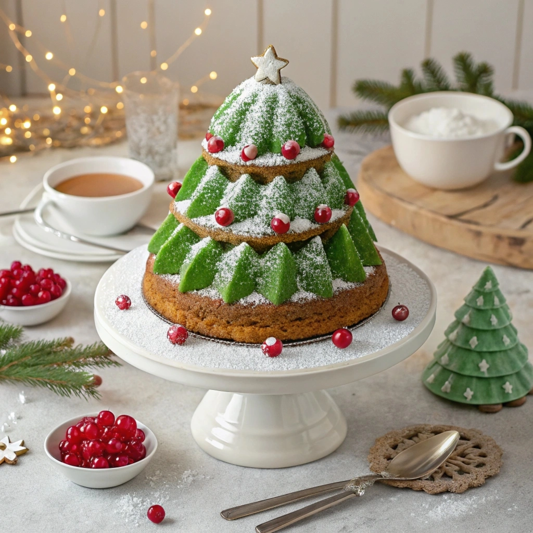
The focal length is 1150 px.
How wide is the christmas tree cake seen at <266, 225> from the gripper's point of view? 214 millimetres
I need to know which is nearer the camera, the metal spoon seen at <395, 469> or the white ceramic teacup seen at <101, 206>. the metal spoon
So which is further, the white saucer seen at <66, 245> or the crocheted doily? the white saucer
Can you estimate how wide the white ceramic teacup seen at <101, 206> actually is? 110 millimetres
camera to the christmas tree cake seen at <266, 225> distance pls 831 millimetres
